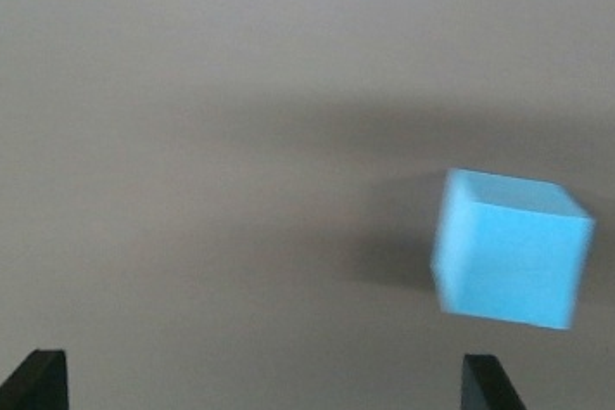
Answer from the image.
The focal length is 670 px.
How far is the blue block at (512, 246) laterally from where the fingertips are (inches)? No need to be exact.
Right 4 in
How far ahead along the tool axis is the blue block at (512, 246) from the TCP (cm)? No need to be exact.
14 cm
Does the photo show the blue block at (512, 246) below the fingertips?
No
